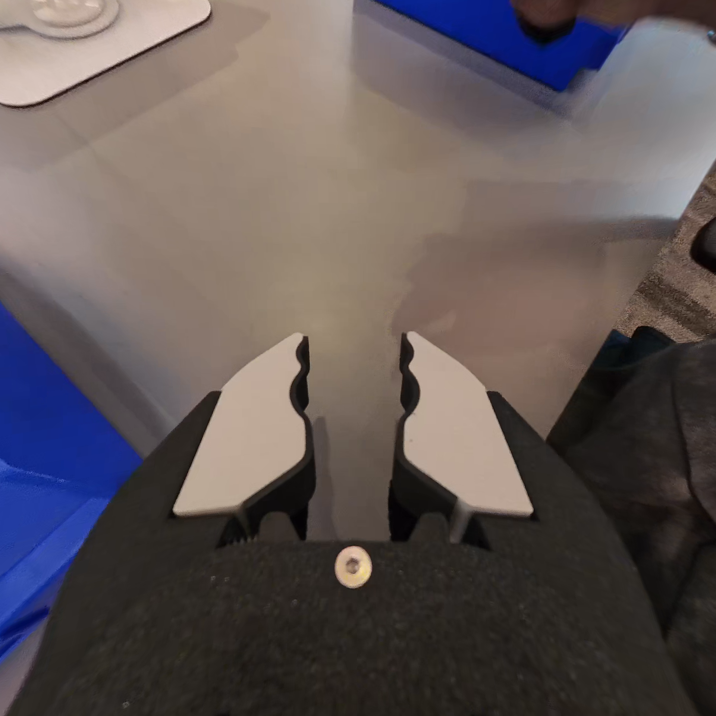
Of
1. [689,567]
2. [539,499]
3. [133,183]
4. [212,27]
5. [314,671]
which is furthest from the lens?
[212,27]

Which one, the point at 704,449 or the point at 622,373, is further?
the point at 622,373

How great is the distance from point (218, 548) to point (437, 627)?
0.126 feet

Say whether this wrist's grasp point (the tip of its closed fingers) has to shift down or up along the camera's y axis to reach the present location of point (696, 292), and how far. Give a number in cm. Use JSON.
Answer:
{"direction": "up", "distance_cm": 23.4}

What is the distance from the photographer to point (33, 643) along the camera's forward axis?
14.9 centimetres

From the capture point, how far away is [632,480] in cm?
19.9

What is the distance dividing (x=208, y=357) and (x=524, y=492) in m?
0.20

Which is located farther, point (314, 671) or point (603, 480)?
point (603, 480)

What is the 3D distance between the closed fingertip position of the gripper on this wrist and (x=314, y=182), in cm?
18.1

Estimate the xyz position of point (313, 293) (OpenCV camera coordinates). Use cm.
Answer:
(-3.3, -4.7, 22.1)

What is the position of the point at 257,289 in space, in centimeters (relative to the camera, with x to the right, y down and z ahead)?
(-7.3, -5.0, 21.9)

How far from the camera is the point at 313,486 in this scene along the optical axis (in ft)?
0.25

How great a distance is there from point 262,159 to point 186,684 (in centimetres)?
31.1

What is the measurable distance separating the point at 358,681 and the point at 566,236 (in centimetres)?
31.1

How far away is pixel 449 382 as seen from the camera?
96 mm

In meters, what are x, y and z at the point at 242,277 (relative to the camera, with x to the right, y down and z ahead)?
(-0.085, -0.059, 0.221)

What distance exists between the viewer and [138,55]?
0.947 ft

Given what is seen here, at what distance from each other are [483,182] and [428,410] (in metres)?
0.27

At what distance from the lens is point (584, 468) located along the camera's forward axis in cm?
21.8

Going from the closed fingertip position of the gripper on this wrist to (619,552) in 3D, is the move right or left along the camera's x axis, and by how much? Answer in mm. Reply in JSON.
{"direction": "right", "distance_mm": 48}

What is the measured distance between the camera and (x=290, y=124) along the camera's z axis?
27.3 cm

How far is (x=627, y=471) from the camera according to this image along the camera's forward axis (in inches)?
8.00

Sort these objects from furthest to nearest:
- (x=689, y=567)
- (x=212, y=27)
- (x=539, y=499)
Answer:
(x=212, y=27) → (x=689, y=567) → (x=539, y=499)

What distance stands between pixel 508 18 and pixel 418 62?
85 mm

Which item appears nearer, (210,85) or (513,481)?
(513,481)

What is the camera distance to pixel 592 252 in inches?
9.80

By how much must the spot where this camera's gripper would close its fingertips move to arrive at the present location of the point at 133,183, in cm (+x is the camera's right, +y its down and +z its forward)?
(-17.9, -13.0, 9.8)
